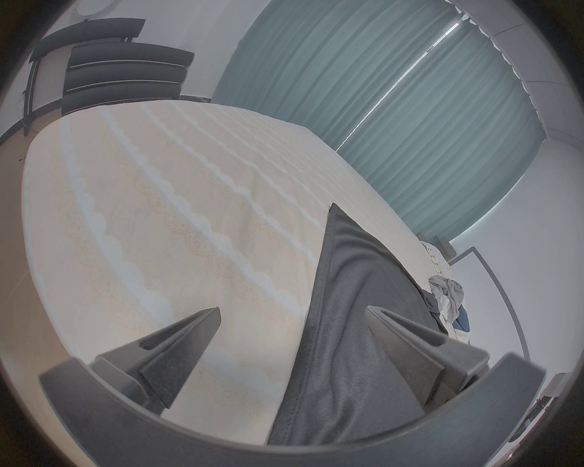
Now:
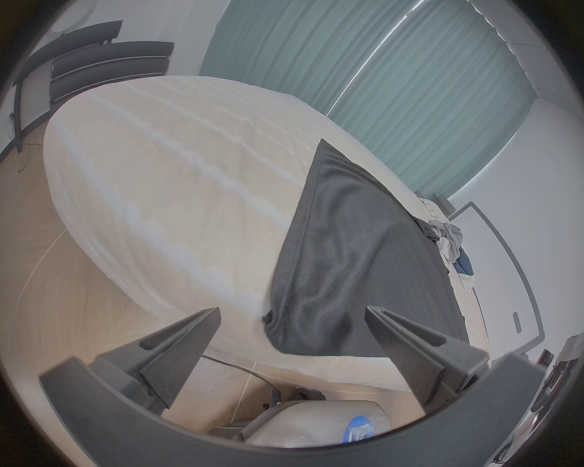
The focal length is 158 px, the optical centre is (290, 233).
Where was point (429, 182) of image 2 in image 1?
[432, 224]
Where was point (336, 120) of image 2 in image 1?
[347, 154]
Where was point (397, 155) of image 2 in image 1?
[404, 195]
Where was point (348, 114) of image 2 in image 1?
[360, 149]
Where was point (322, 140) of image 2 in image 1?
[334, 205]
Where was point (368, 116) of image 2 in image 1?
[379, 154]
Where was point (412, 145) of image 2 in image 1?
[420, 186]
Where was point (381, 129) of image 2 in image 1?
[391, 168]
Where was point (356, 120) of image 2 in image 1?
[367, 157]
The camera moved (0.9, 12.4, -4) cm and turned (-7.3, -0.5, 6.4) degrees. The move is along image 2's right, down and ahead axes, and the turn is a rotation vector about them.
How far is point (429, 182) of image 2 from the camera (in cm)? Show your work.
Same point in image 1: (432, 224)
Lens distortion: too large to triangulate
Estimated depth: about 141.1 cm
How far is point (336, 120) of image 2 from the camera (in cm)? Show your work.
Same point in image 1: (347, 154)
Lens distortion: too large to triangulate
Estimated depth: about 131.4 cm
